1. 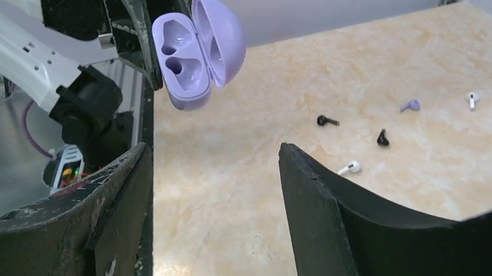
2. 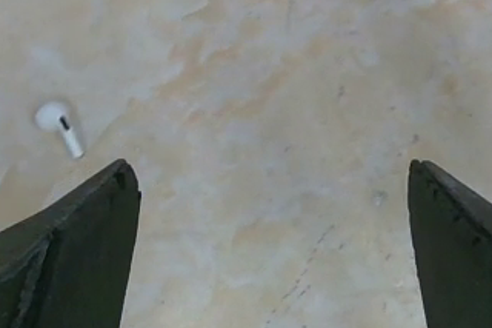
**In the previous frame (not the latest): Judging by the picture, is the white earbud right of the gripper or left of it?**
Right.

